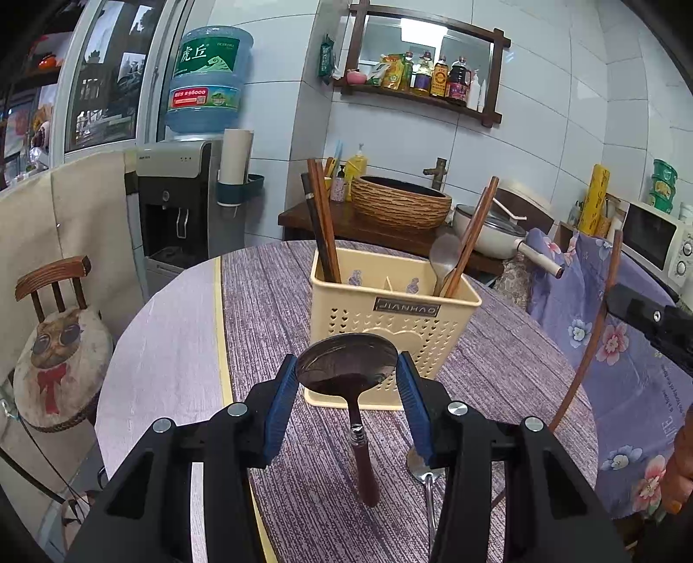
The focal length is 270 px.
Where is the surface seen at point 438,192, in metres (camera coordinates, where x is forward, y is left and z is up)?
(0.977, -0.369, 0.395)

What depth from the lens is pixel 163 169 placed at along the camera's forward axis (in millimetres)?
597

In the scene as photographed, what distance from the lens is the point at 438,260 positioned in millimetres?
242

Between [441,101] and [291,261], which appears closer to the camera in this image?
[291,261]

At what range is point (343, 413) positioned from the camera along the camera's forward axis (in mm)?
264

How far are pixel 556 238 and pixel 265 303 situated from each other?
1.453m

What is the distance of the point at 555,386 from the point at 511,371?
0.326 feet

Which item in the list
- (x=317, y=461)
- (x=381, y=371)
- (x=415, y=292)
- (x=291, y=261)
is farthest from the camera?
(x=291, y=261)

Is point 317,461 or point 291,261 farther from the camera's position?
point 291,261

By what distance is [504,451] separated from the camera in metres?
0.060

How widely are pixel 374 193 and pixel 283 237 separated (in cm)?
38.0

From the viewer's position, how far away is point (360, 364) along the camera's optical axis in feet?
0.357

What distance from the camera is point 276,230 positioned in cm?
95.5

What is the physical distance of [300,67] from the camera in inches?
25.36

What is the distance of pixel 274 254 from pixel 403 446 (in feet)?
1.506

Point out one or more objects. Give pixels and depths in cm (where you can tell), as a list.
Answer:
- blue water bottle [207,82]
- wooden chair [52,334]
- caddy [392,321]: 20.6 cm
- woven brown basin [401,207]: 80.5 cm
- grey dispenser [182,204]: 65.9 cm

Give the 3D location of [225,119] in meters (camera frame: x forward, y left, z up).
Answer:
(0.656, 0.391, 0.550)

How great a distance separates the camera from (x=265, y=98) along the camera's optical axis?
0.714 metres
